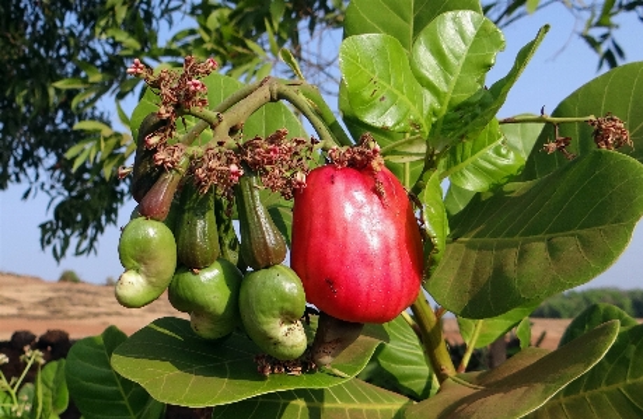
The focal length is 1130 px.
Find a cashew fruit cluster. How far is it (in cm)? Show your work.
Position in the image: (272, 293)
Edge pixels: (121, 237), (420, 268)
Apparent span = √((420 − 121)² + (268 − 237)²) = 301 px
Actual span ≈ 12.6 cm
Depth = focal length × actual span / apparent span = 1130 × 12.6 / 301 = 47.3 cm
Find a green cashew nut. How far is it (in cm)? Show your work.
Position in the image: (273, 311)
Edge pixels: (265, 268), (286, 359)
Apparent span = √((286 − 265)² + (359 − 268)²) = 93 px
Actual span ≈ 3.8 cm
Depth = focal length × actual span / apparent span = 1130 × 3.8 / 93 = 46.2 cm
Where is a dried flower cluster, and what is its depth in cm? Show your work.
Position in the image: (175, 91)
Edge pixels: (147, 146), (194, 58)
Apparent span = √((194 − 147)² + (146 − 58)²) = 100 px
Actual span ≈ 4.2 cm
Depth = focal length × actual span / apparent span = 1130 × 4.2 / 100 = 47.5 cm
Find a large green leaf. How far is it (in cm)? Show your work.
Position in the image: (219, 365)
Edge pixels: (112, 362), (362, 367)
Apparent span = √((362 − 112)² + (367 − 362)²) = 250 px
Actual span ≈ 11.3 cm
Depth = focal length × actual span / apparent span = 1130 × 11.3 / 250 = 51.1 cm
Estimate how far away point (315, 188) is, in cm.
48.1
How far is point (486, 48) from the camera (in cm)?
53.3
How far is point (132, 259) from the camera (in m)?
0.449
